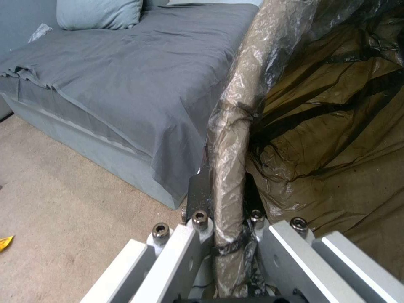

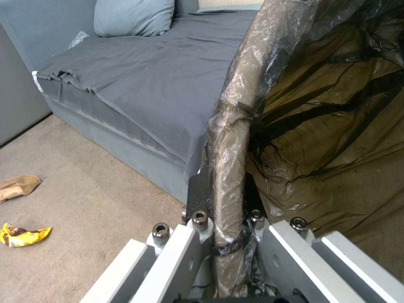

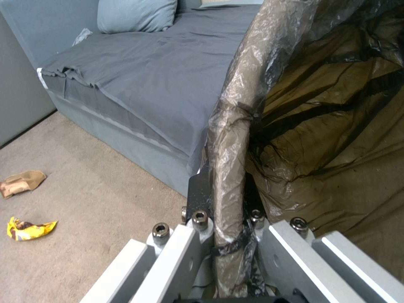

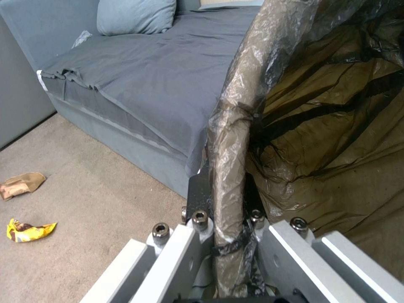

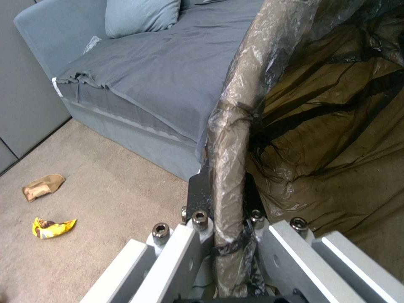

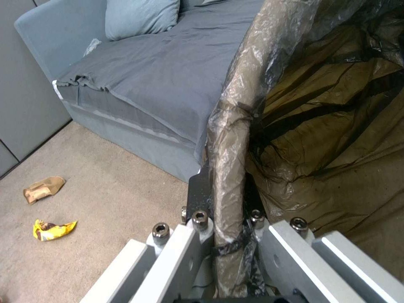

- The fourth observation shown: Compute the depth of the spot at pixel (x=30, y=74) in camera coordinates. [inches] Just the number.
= 48.6
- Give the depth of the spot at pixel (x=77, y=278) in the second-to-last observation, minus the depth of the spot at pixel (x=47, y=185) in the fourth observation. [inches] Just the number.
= -10.8
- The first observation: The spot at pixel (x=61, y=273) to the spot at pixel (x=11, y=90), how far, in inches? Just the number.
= 25.1
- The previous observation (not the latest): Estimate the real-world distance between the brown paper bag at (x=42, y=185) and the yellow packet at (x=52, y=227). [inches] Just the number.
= 10.9
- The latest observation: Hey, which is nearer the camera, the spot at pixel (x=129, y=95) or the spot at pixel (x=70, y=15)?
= spot at pixel (x=129, y=95)
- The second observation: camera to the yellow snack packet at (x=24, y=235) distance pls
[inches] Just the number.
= 27.2
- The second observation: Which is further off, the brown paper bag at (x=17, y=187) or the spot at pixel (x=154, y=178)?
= brown paper bag at (x=17, y=187)
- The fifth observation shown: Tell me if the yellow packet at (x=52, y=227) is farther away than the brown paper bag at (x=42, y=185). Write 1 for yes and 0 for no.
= 0
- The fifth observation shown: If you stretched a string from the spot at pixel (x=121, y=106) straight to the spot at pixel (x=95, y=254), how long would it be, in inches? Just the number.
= 14.3
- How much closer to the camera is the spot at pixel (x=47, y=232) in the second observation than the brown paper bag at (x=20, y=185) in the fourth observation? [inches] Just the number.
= 6.8
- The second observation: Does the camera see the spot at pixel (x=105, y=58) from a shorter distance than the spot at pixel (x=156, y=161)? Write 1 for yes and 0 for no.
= 0
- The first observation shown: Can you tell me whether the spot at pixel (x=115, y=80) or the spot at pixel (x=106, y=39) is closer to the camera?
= spot at pixel (x=115, y=80)
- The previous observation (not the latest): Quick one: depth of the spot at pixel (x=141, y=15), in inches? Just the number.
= 38.4
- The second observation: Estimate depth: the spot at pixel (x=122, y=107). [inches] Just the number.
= 22.1
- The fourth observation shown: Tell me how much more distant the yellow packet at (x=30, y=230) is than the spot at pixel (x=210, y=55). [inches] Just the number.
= 3.7
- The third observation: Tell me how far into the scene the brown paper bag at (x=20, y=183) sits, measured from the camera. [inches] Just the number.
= 34.5
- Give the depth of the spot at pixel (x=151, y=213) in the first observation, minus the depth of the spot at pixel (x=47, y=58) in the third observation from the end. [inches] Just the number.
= -20.8
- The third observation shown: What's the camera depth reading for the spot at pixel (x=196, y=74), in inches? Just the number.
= 21.5
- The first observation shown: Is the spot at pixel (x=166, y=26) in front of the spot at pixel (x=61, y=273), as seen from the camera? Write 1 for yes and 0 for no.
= 0
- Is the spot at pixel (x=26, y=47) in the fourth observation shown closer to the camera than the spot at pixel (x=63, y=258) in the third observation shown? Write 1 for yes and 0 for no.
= 0
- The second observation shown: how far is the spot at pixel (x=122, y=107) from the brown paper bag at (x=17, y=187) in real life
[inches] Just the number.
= 26.3
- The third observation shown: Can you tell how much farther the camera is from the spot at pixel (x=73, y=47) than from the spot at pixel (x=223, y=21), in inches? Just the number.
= 13.0
